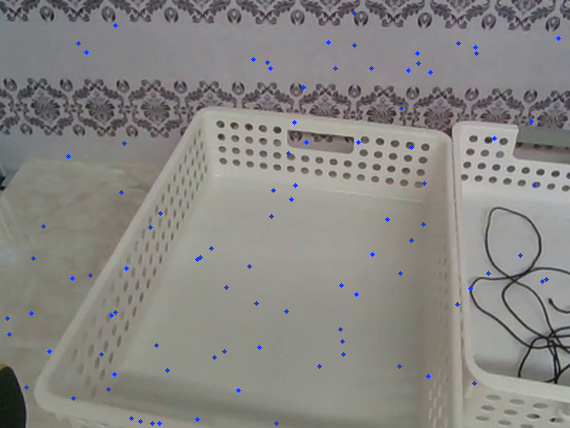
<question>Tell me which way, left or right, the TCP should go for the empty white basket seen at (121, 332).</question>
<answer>Left</answer>
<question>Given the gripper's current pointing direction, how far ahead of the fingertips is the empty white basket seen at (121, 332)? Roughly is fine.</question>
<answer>271 mm</answer>
